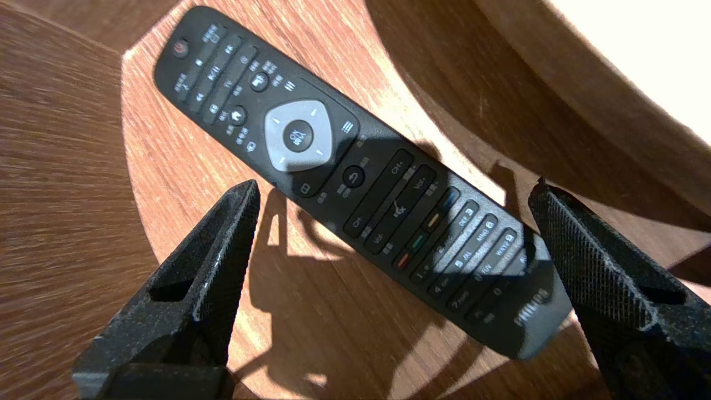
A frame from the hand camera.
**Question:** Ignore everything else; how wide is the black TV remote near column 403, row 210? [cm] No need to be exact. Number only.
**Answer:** 5

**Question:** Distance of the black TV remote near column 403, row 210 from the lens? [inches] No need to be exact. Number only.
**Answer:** 6

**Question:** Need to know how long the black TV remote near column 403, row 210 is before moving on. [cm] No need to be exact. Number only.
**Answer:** 22

